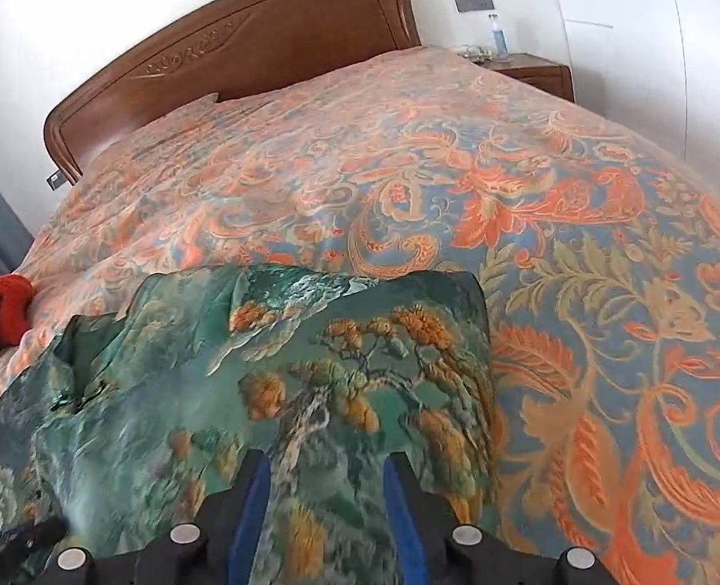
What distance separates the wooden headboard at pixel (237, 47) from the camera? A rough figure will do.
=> Approx. 1324 mm
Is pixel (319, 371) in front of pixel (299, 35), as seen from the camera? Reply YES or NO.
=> YES
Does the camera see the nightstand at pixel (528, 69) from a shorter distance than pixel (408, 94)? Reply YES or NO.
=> NO
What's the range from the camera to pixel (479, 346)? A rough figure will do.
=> Approx. 171 mm
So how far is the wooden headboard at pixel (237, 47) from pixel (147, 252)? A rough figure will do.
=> Approx. 1338 mm
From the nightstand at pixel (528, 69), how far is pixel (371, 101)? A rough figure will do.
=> Approx. 943 mm
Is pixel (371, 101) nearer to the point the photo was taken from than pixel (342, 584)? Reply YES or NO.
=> NO
